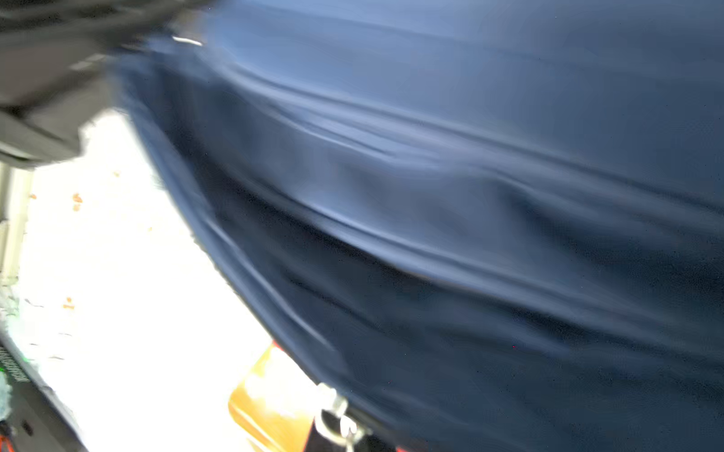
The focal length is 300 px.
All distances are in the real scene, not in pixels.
The spot at <107, 241> and the spot at <19, 360>: distance? Tell me briefly.
=> 13 cm or so.
Distance from the spot at <68, 417> to the spot at <111, 305>? Tell me briefly.
=> Somewhere around 9 cm.
How far into the scene is the spot at <167, 444>, counting from the camera? Tell me briefly.
=> The camera is 20 cm from the spot at <167, 444>.
Of the spot at <19, 360> and the spot at <159, 398>, which lies nearer to the camera? Tell me briefly.
=> Pretty sure it's the spot at <159, 398>.
How far away from the viewer does the spot at <68, 417> sit? Tell me briefly.
=> Close to 23 cm.
